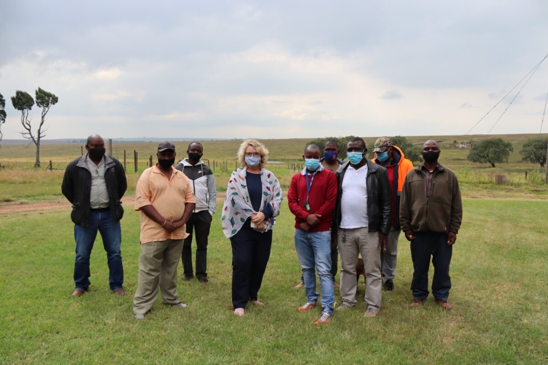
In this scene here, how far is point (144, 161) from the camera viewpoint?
6919 centimetres

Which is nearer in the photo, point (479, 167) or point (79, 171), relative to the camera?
point (79, 171)

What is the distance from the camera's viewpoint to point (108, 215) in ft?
18.1

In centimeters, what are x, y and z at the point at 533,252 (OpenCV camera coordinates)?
(538, 144, 818)

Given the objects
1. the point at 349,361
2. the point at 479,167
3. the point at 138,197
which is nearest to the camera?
the point at 349,361

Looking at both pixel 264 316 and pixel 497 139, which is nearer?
pixel 264 316

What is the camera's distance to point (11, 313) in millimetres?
4734

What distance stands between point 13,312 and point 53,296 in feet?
1.94

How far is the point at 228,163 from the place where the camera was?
59.0m

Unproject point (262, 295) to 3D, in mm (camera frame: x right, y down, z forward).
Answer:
(-161, 1629, 5660)

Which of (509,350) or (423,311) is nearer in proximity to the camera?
(509,350)

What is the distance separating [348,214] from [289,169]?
3482 centimetres

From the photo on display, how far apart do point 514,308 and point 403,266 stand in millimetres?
2246

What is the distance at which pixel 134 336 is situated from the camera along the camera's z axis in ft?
13.8

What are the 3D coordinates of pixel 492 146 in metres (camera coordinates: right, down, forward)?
(32.53, -5.39, 58.59)

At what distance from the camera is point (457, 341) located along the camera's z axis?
166 inches

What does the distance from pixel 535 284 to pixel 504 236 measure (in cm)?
414

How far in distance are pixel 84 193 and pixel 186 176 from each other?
141 centimetres

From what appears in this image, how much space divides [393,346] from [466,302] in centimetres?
190

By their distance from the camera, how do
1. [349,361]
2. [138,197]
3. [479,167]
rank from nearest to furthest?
[349,361] → [138,197] → [479,167]

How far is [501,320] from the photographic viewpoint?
4746mm

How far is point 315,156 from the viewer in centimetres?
491

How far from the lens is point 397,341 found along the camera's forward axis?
4.19m
